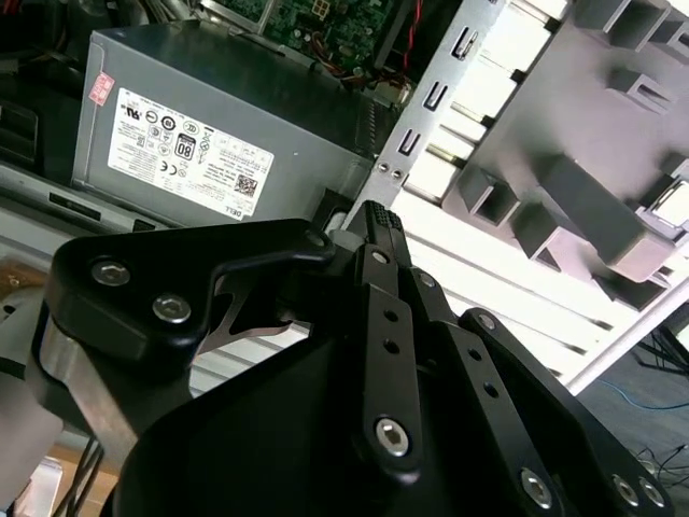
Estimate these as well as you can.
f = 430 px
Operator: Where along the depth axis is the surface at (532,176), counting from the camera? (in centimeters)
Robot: approx. 36.3 cm
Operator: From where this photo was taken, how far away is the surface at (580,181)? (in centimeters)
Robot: approx. 31.7 cm
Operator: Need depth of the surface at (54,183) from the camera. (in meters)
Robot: approx. 0.218 m
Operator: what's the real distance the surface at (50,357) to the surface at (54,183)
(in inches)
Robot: approx. 6.9 in
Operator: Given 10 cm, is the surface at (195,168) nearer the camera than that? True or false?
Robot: false
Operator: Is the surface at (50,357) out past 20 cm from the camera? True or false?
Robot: false
